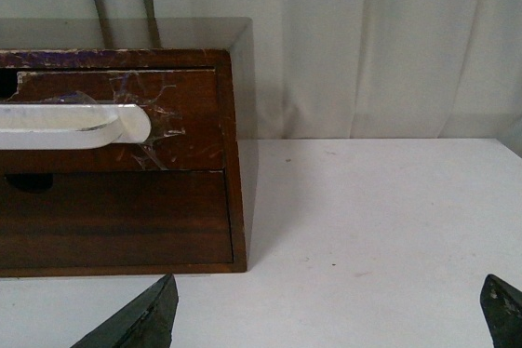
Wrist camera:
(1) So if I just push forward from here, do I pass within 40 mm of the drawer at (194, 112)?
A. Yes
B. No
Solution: B
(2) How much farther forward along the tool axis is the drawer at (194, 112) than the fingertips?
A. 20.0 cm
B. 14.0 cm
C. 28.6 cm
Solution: A
